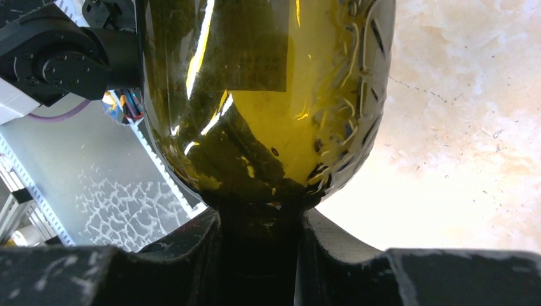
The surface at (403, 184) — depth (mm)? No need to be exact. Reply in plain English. 244 millimetres or so.
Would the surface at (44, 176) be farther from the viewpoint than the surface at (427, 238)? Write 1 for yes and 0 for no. 1
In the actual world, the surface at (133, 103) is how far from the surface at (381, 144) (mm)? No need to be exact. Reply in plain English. Straight line: 293 millimetres.
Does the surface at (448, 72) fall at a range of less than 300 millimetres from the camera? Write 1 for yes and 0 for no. 1
